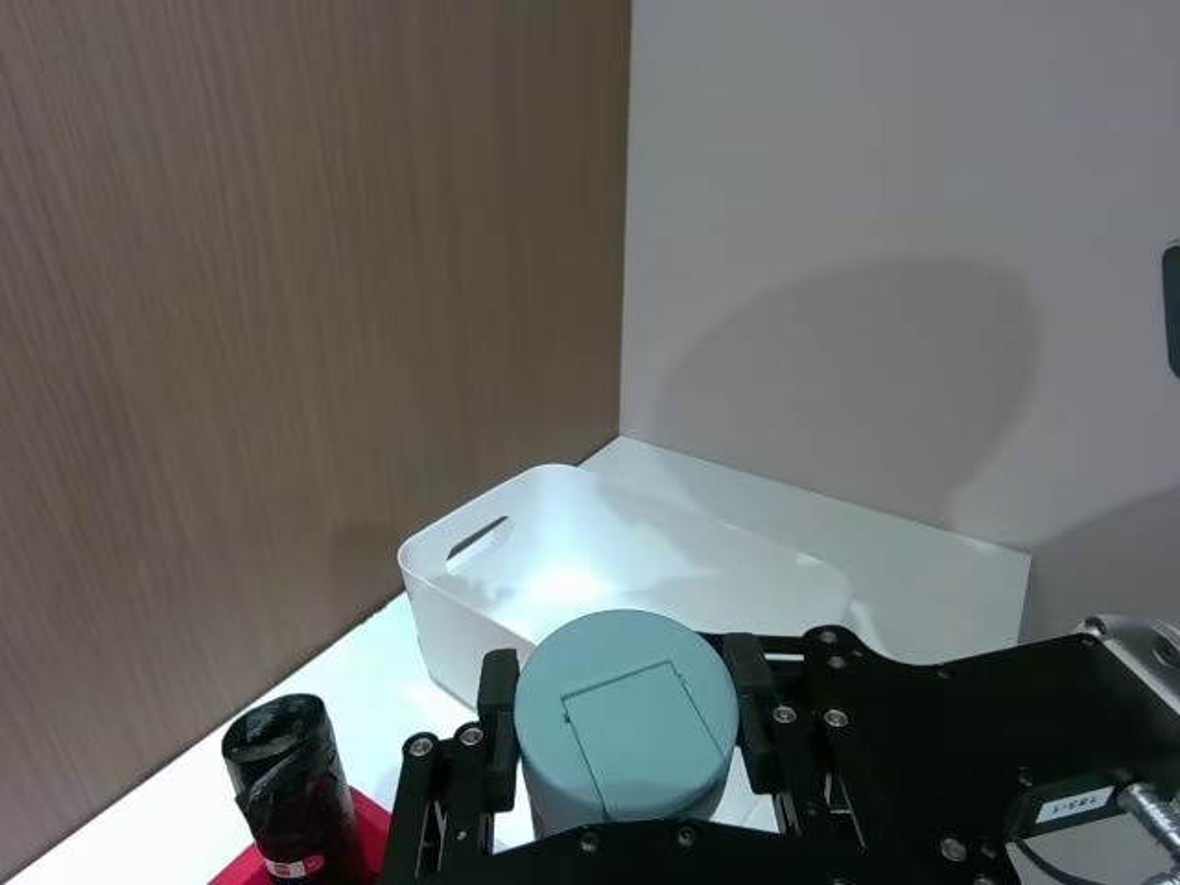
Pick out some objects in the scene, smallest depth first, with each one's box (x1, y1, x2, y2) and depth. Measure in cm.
black plastic roll: [221, 695, 369, 885]; 32.6 cm
white plastic bin: [398, 465, 850, 706]; 68.6 cm

